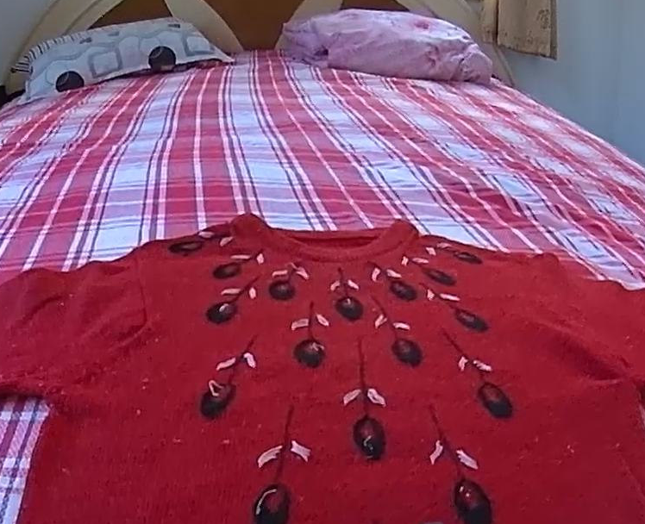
[request] Would you say the spot at pixel 341,55 is behind the spot at pixel 33,255, depth-wise, from the camera's view? True or false?
[reply] true
[request] Find the distance between the spot at pixel 250,170 and the camera. (Unit: millimetres) No need to be exact. Answer in a sentence.
[reply] The camera is 641 mm from the spot at pixel 250,170.
[request] The spot at pixel 266,22 is how far from the camera (millimetres)? No need to be exact. Tell me briefly.
[reply] Estimated at 1743 mm.
[request] Guess how far the spot at pixel 497,521 is from the lens. (Unit: millimetres) No need to be exact. Tell me briefly.
[reply] Somewhere near 225 mm.
[request] How far is the spot at pixel 178,504 from where the picture was taken (millimetres)? No need to be exact. Tell me briefly.
[reply] Estimated at 221 mm.
[request] Estimate depth: the spot at pixel 241,331. (Unit: millimetres) No need to be exact. Tell me briefly.
[reply] Looks like 346 mm.
[request] Length of the straight line joining the spot at pixel 178,504 and the spot at pixel 250,170 (millimetres)? No need to be exact. Tell me briefly.
[reply] Somewhere around 477 mm.
